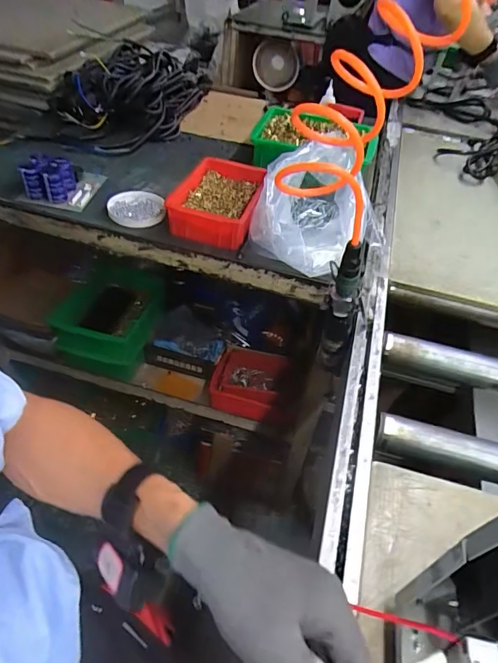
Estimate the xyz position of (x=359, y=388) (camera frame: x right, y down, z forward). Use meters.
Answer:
(0.144, 0.074, 0.570)

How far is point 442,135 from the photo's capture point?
1217 mm

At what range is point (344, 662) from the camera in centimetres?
26.8

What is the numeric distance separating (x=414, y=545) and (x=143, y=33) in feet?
4.719

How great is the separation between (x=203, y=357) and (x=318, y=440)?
0.325 meters

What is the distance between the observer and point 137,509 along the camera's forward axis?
33.3 centimetres

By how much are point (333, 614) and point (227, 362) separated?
0.765 meters

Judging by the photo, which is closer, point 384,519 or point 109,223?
point 384,519

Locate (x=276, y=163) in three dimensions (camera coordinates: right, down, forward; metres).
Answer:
(0.047, -0.292, 0.753)

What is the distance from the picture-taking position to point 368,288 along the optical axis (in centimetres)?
70.3

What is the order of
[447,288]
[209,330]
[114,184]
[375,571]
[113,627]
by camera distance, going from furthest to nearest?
1. [209,330]
2. [114,184]
3. [447,288]
4. [113,627]
5. [375,571]

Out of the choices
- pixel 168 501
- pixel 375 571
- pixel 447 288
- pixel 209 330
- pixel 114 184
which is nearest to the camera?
pixel 168 501

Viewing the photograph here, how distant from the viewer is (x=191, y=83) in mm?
1071

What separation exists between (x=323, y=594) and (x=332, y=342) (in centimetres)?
42.0

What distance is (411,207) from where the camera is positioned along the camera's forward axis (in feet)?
2.988

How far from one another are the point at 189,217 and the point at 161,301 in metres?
0.386

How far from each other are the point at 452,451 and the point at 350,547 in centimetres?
19.6

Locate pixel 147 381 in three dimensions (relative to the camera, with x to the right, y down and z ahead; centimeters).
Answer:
(-23.6, 11.7, 101.3)

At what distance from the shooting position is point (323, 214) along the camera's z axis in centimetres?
81.4

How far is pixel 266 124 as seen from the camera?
906 mm

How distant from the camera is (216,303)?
1.044 metres

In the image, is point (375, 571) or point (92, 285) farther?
point (92, 285)

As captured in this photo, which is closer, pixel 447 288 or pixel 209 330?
pixel 447 288
